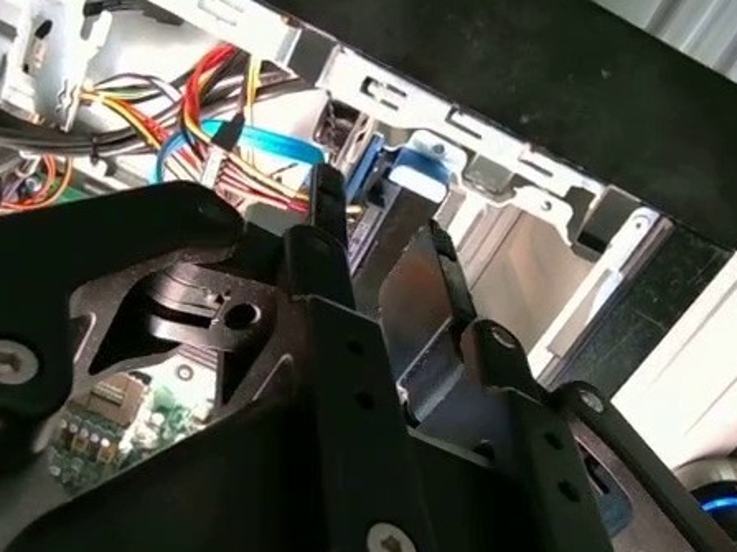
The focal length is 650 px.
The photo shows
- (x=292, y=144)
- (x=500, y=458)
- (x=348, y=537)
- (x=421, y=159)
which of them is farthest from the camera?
(x=292, y=144)

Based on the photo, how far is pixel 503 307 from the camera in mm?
316

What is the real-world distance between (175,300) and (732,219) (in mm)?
147

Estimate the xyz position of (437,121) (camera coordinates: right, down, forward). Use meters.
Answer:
(0.018, -0.041, 0.175)

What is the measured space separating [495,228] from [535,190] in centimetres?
17.1

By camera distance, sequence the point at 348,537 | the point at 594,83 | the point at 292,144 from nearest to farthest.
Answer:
the point at 348,537, the point at 594,83, the point at 292,144

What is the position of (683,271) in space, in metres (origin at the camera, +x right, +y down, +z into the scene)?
(0.086, -0.001, 0.183)

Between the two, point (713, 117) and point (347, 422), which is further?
point (713, 117)

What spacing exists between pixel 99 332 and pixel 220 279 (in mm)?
22

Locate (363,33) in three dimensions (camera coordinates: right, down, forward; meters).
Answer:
(-0.001, -0.060, 0.161)

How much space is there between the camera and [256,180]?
19.2cm

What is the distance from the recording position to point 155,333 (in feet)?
0.361

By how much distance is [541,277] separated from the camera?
28.2 centimetres

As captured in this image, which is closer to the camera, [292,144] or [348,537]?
[348,537]

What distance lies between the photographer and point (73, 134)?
29.2cm

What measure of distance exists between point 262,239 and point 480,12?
0.082 metres

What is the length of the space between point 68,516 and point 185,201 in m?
0.057

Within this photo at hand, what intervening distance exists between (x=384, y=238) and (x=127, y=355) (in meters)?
0.111

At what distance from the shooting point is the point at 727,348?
39.2 centimetres

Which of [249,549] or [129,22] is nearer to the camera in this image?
[249,549]

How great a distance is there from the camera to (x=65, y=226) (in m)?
0.088

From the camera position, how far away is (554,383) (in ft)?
0.661

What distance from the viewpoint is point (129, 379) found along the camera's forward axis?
0.398 meters
